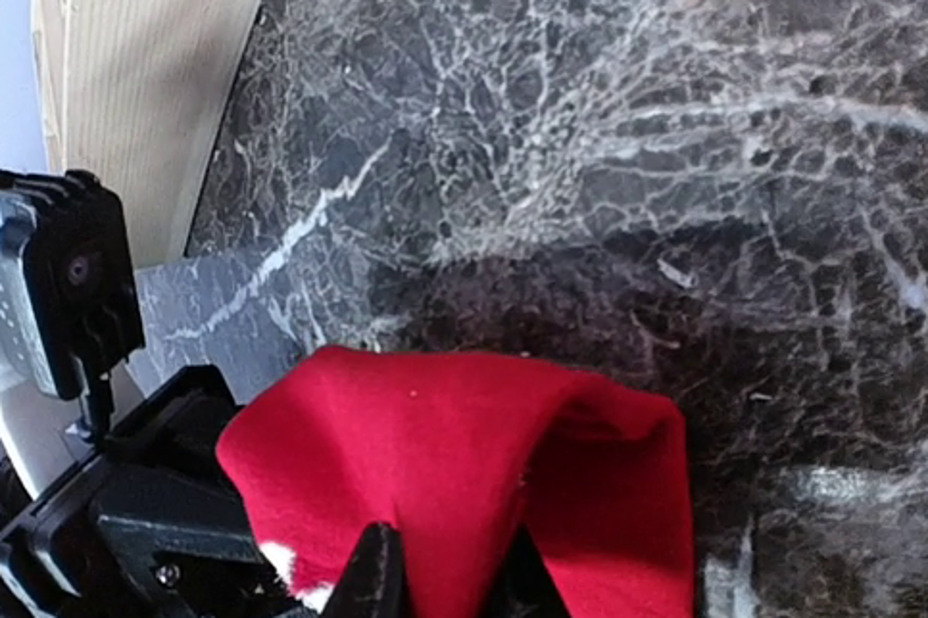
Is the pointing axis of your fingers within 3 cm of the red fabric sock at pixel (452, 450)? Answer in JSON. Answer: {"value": true}
